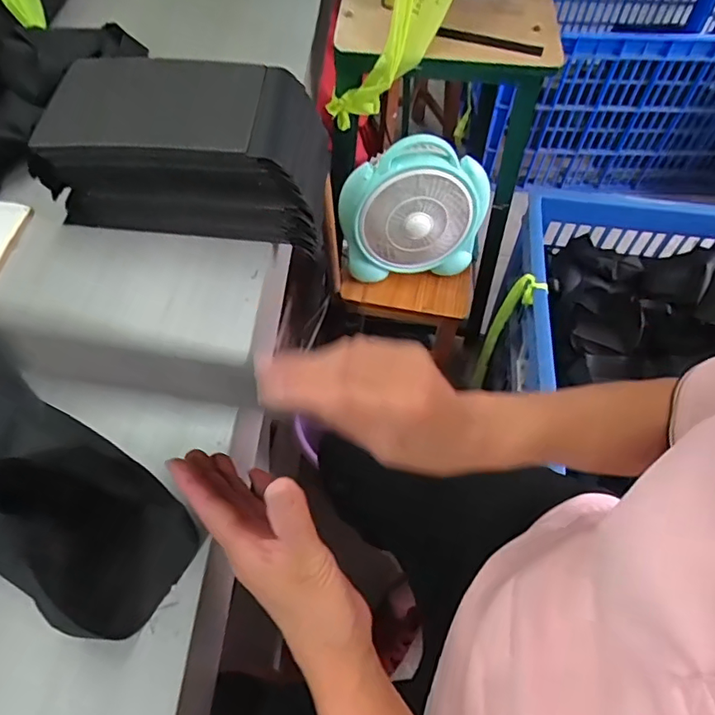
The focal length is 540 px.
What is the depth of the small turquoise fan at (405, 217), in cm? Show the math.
Edge pixels: (337, 206), (489, 206)
Physical size ≈ 25.2 cm
Apparent size = 489 - 337 = 152 px
Distance from the camera = focal length · physical size / apparent size = 540 · 25.2 / 152 = 89.5 cm
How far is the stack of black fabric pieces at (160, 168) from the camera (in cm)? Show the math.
Edge pixels: (32, 131), (328, 168)
Physical size ≈ 33.9 cm
Apparent size = √((328 - 32)² + (168 - 131)²) = 298 px
Distance from the camera = focal length · physical size / apparent size = 540 · 33.9 / 298 = 61.4 cm
